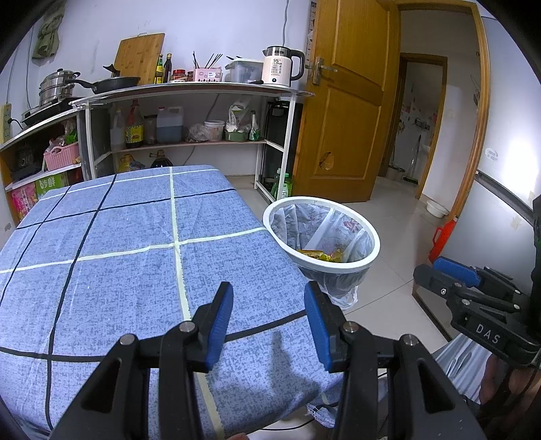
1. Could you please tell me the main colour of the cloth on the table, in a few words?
Blue
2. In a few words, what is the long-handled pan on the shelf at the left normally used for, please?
Frying food
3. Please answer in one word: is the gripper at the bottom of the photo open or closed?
Open
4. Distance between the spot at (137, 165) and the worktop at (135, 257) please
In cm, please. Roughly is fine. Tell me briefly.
About 111 cm, straight-line.
